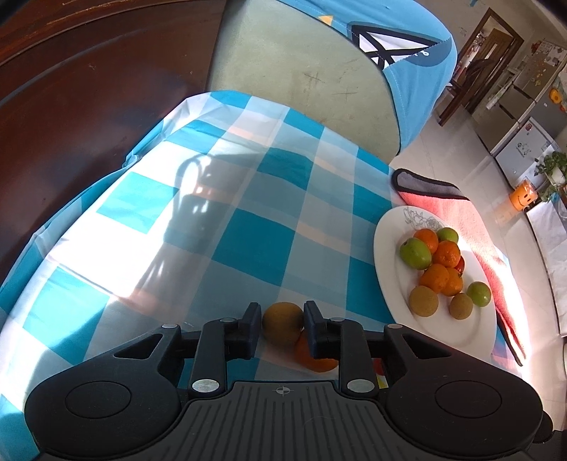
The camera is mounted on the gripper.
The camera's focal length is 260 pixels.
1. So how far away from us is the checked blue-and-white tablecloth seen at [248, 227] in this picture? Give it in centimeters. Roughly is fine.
approx. 22 centimeters
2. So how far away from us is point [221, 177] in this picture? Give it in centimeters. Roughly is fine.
approx. 24 centimeters
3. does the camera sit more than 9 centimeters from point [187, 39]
yep
